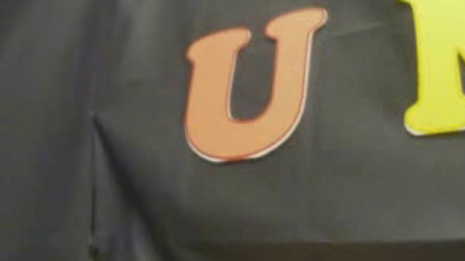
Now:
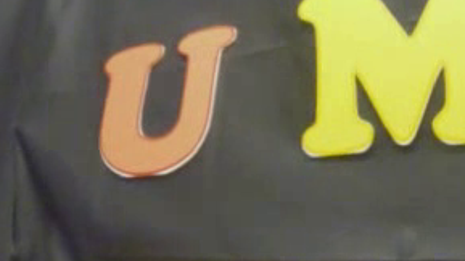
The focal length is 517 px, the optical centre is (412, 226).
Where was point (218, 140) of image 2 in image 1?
[313, 122]
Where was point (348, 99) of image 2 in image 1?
[451, 76]
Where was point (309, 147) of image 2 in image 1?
[412, 125]
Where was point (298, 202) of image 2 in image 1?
[401, 181]
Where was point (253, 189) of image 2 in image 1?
[352, 170]
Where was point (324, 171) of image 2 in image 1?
[427, 150]
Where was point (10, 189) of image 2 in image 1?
[88, 178]
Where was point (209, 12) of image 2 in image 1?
out of view
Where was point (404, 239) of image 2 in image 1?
out of view
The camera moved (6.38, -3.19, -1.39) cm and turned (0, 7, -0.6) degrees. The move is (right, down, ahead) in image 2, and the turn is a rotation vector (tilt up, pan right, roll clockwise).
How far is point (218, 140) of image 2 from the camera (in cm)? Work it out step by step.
Same point in image 1: (313, 122)
Lens distortion: too large to triangulate
Depth ≈ 76.7 cm
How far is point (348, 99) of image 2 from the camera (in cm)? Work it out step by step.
Same point in image 1: (451, 76)
Lens distortion: too large to triangulate
Depth ≈ 71.7 cm
